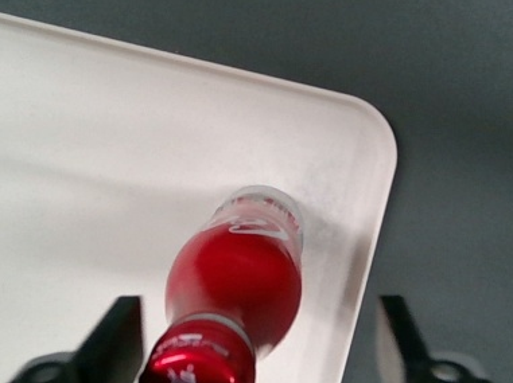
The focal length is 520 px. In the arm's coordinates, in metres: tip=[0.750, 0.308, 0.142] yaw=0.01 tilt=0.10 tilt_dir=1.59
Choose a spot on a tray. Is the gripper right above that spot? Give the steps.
Tray: at (12, 164)
Going straight down, the gripper lands at: (253, 315)
Error right in the picture ≈ -0.154 m
Error up in the picture ≈ 0.036 m
Picture right, in the arm's axes = (cos(yaw), sin(yaw)) = (cos(0.01), sin(0.01)) = (1.000, 0.010)
Picture up, in the arm's axes = (-sin(yaw), cos(yaw)) = (-0.010, 1.000)
Move = error right × picture right + error up × picture up = -0.154 × (1.000, 0.010) + 0.036 × (-0.010, 1.000) = (-0.154, 0.034) m
Target = tip + move = (0.750, 0.308) + (-0.154, 0.034) = (0.596, 0.342) m
Length of the move = √((-0.154)² + 0.034²) = 0.158 m
Lined up (within 0.02 m)? 0.158 ≥ 0.02, so no
